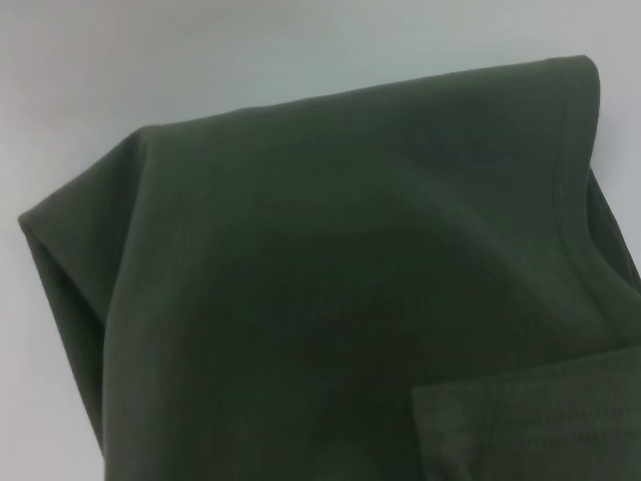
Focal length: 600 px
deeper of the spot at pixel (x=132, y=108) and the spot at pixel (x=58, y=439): spot at pixel (x=132, y=108)
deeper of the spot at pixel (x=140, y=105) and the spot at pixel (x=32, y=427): spot at pixel (x=140, y=105)
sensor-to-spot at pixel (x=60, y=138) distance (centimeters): 24
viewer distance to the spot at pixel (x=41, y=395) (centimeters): 22
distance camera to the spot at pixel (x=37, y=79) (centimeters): 24
